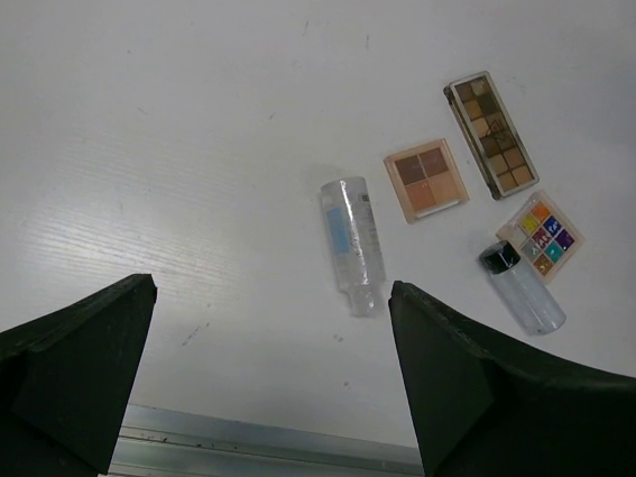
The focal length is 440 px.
(1) Swiping the black cap at [500, 256] away from the gripper: right or left, from the camera's view?
Solution: right
(2) Relative to the black cap at [500, 256], does the gripper go away from or toward it when sliding slightly left in the camera's view?
Solution: away from
